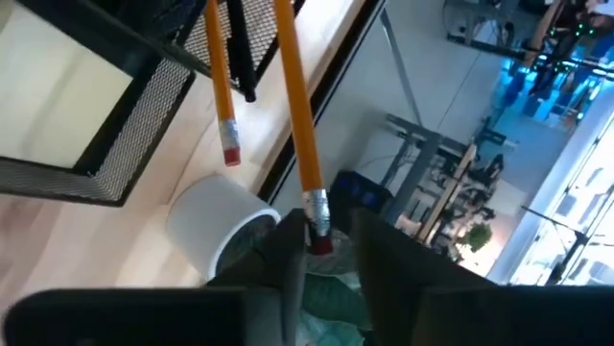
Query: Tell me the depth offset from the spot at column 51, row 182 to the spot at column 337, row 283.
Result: Around 0.06 m deeper.
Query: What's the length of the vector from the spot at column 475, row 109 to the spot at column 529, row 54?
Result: Just about 1.02 m.
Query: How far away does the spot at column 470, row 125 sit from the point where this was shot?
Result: That's 3.68 m.
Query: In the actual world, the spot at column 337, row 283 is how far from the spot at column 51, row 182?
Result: Straight line: 0.22 m.
